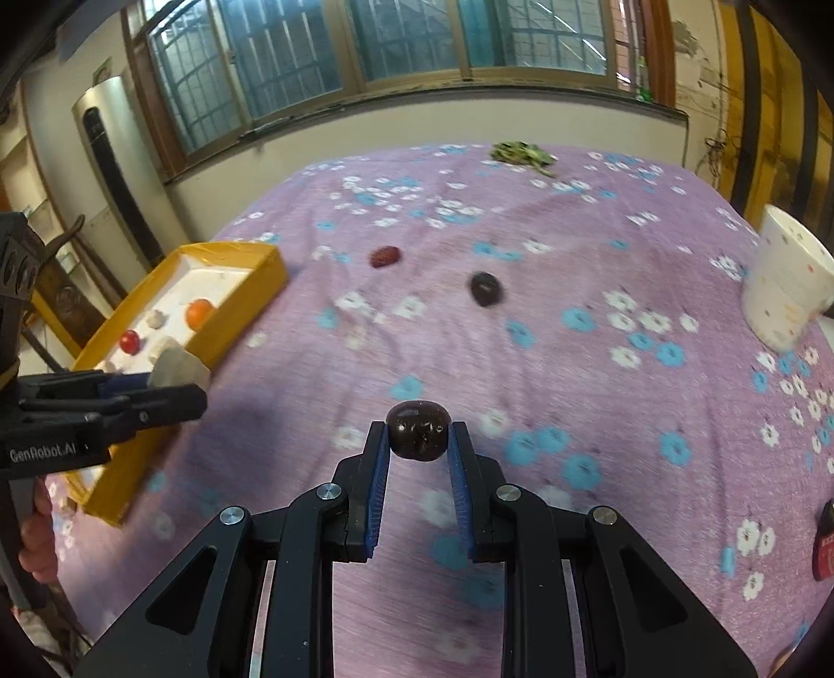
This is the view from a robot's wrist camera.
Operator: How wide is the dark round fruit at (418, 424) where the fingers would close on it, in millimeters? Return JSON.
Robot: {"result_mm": 22}
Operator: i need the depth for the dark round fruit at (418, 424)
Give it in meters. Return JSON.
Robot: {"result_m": 0.12}
